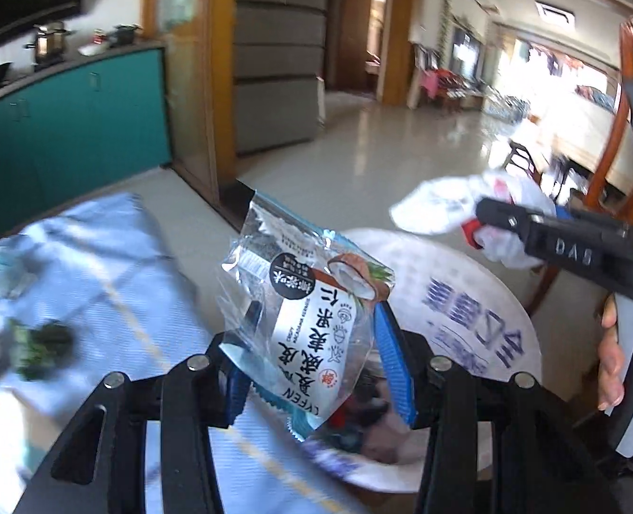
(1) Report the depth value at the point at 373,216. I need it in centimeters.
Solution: 131.2
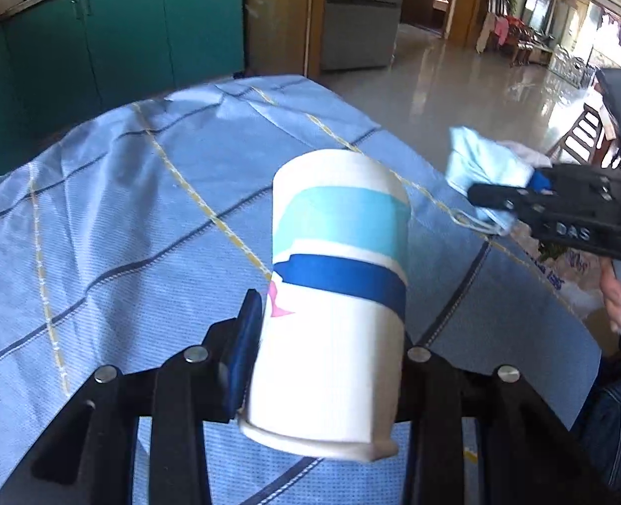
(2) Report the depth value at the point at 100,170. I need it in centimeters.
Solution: 24.2
